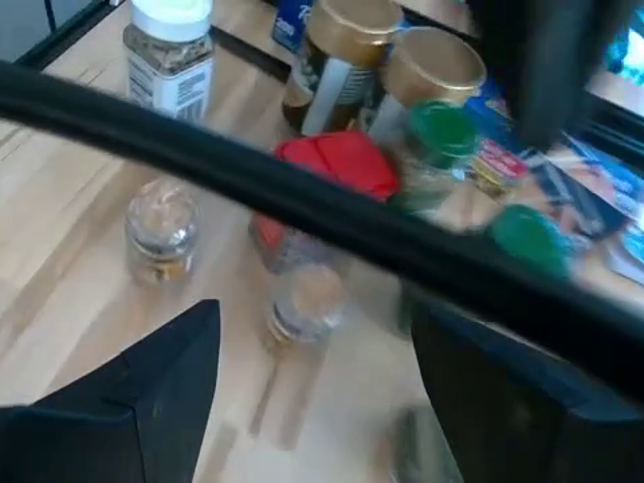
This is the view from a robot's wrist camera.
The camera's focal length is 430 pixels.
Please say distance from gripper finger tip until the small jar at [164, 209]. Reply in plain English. Measured at the fingertips, my distance to the small jar at [164, 209] is 5.6 in.
